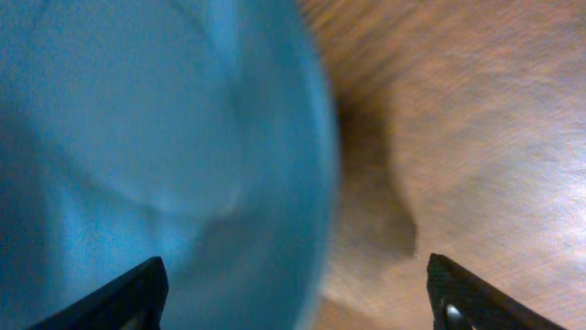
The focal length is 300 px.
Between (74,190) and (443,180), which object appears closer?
(443,180)

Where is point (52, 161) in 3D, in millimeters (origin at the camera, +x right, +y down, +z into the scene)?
(-127, -1, 157)

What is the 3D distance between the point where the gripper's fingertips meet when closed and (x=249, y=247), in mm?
41

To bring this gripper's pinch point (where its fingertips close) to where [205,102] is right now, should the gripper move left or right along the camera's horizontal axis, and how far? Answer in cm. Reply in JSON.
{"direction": "left", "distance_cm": 3.3}

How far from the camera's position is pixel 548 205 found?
3.58 inches

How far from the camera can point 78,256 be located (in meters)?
0.175

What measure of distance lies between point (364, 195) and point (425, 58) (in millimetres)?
50

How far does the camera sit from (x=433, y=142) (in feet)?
0.314

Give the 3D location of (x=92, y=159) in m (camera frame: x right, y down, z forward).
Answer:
(-0.098, -0.002, 0.147)

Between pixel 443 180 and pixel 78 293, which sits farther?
pixel 78 293

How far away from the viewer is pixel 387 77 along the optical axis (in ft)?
0.309

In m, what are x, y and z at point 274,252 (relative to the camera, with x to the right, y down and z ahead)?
(-0.007, 0.038, 0.128)

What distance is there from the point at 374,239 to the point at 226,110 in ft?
0.247

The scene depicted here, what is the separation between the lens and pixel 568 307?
0.323 feet

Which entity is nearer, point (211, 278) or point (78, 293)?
point (211, 278)

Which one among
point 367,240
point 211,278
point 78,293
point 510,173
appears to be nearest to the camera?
point 510,173

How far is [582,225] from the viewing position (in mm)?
90

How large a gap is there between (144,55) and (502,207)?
142 millimetres

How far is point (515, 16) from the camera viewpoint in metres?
0.079

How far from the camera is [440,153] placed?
0.096 meters

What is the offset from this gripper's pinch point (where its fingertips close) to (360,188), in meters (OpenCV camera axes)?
(0.026, -0.026, 0.014)

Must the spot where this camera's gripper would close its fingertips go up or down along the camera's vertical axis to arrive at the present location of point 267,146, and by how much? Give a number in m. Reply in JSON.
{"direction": "up", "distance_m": 0.042}

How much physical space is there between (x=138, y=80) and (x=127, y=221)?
7.4cm

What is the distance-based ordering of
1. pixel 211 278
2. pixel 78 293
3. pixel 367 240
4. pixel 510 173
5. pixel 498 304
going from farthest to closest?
pixel 78 293, pixel 211 278, pixel 367 240, pixel 510 173, pixel 498 304

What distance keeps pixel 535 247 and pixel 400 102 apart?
0.065m

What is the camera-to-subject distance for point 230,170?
0.123 m

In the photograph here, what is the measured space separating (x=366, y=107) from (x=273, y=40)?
0.039 m
